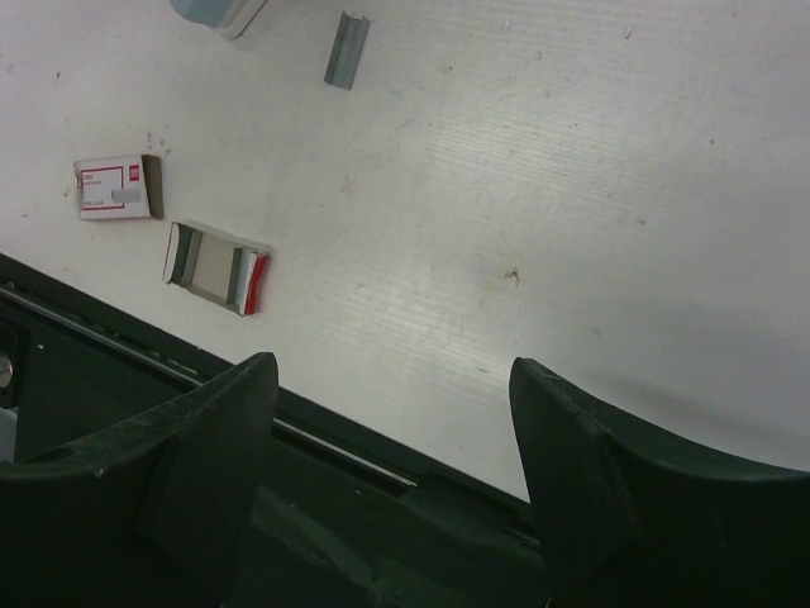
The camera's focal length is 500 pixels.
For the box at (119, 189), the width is 3.8 centimetres.
